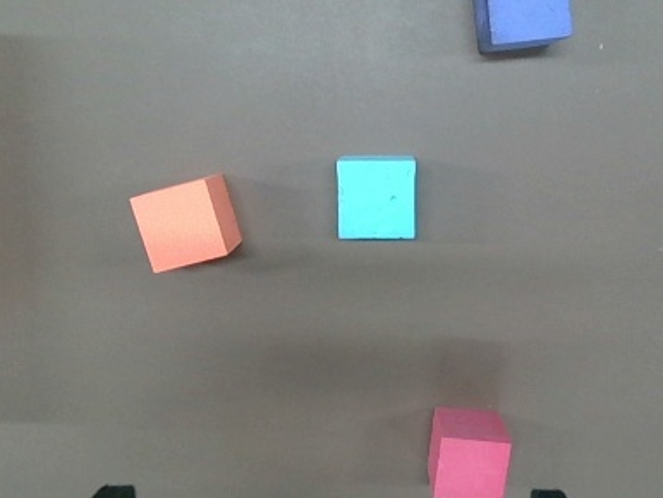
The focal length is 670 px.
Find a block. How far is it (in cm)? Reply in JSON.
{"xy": [469, 438], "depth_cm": 54.5}
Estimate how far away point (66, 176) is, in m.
0.55
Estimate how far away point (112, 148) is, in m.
0.55
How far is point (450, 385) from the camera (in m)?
0.60
